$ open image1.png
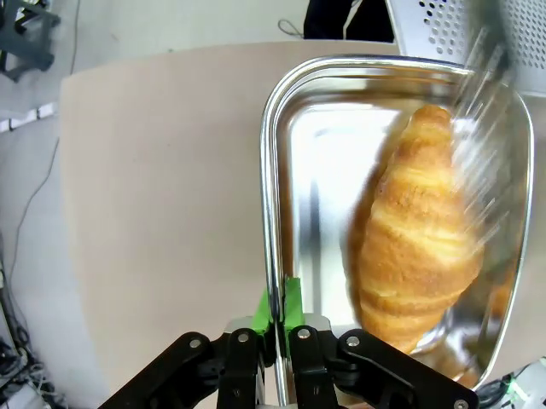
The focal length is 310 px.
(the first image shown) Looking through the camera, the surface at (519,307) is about 422 millimetres away.
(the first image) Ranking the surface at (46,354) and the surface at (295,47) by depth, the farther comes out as the surface at (46,354).
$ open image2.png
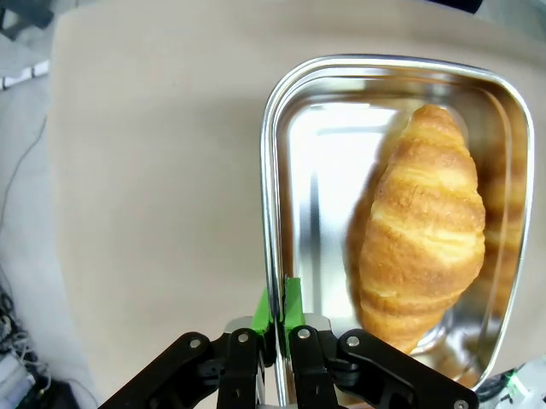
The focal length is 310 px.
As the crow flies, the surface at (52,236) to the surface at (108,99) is 1290 millimetres.
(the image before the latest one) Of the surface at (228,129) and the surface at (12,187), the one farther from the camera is the surface at (12,187).
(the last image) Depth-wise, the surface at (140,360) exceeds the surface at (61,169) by 51 millimetres.
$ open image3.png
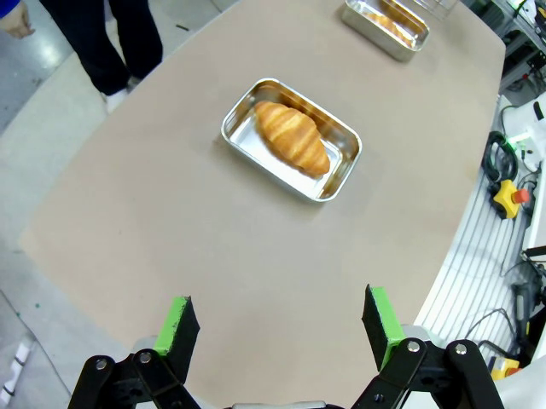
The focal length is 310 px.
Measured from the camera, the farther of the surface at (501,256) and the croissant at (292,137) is the surface at (501,256).
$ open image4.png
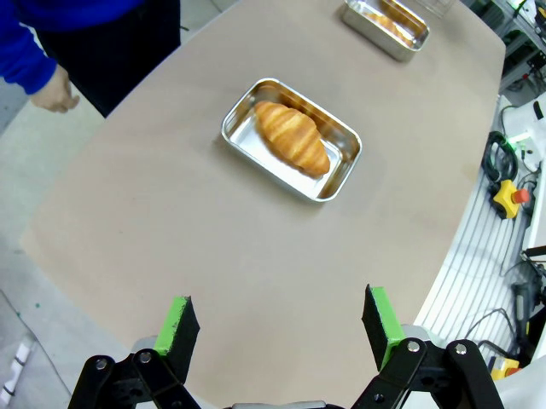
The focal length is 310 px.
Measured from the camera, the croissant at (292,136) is 436 millimetres away.
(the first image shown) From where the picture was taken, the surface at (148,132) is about 378 millimetres away.
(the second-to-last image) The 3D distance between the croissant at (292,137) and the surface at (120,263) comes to 304 millimetres.
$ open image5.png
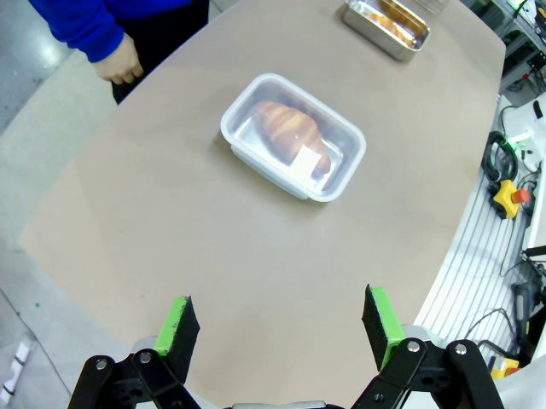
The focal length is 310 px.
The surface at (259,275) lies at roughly 430 millimetres from the camera.
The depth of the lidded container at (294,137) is 437 millimetres.
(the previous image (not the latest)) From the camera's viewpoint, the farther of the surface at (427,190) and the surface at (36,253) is the surface at (427,190).
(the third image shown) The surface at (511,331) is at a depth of 636 millimetres.
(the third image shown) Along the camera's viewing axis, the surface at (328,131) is 464 millimetres out.
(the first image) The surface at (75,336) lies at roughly 1202 millimetres from the camera.
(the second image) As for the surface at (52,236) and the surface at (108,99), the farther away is the surface at (52,236).
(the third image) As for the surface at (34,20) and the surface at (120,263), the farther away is the surface at (34,20).
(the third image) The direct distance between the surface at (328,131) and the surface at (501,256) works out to 628 millimetres.
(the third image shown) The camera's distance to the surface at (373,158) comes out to 500 millimetres.
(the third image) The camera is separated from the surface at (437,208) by 506 millimetres.
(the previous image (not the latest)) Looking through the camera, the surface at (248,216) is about 444 millimetres away.
